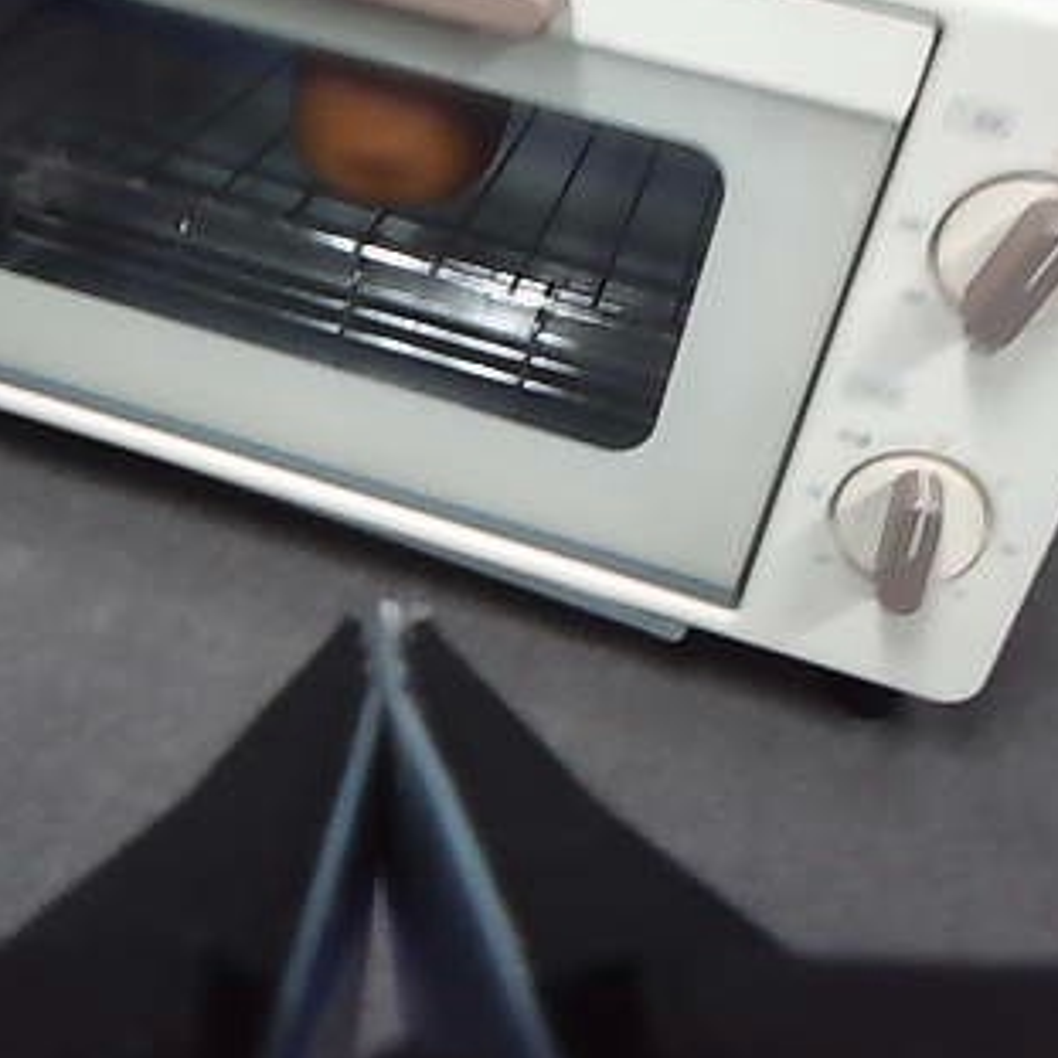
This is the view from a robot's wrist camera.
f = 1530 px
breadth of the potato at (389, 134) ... 3.3 centimetres
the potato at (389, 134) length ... 4.9 centimetres
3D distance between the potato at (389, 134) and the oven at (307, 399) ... 8.1 centimetres
